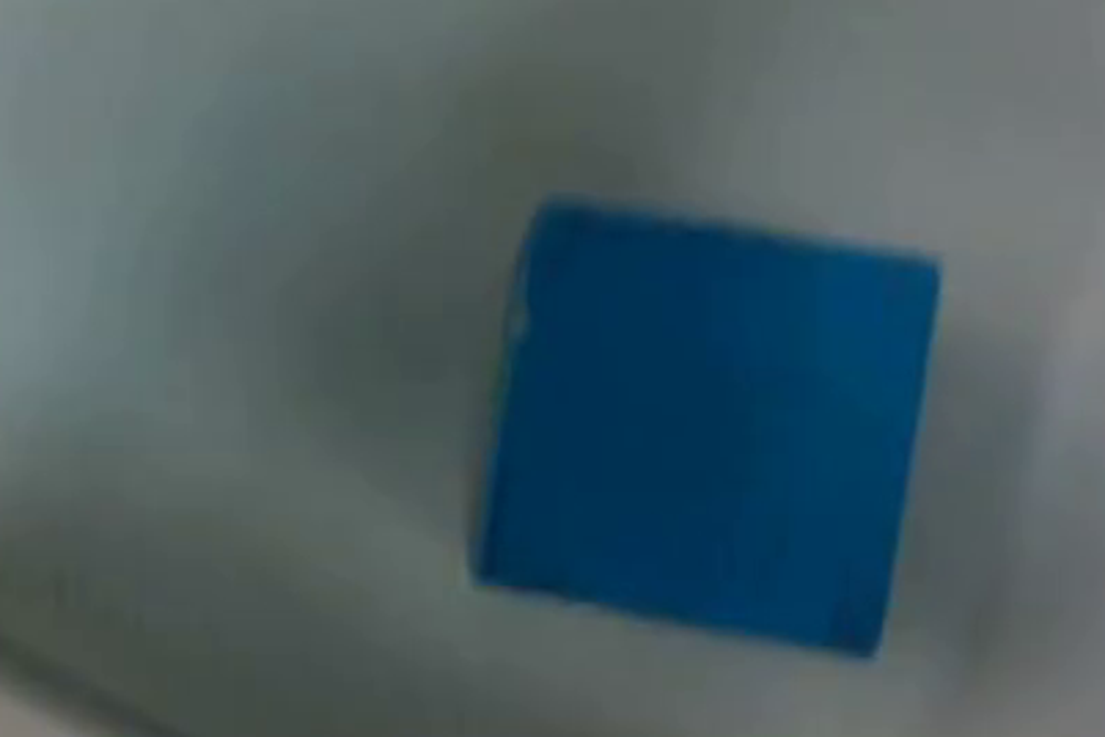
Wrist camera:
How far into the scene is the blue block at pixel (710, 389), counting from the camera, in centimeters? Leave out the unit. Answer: 20.4
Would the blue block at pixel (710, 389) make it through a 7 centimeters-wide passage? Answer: Yes.
